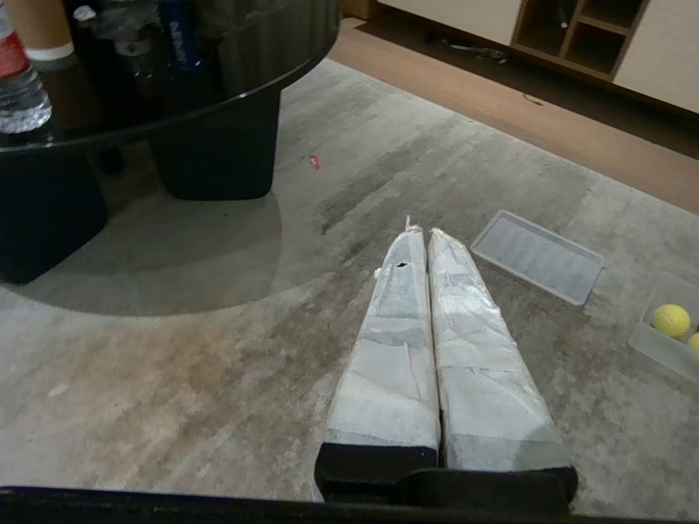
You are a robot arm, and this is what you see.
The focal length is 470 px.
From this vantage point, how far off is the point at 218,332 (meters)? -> 0.883 m
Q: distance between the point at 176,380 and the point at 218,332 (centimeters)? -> 11.1 cm
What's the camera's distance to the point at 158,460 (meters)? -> 0.722 m
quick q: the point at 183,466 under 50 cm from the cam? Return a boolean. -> false
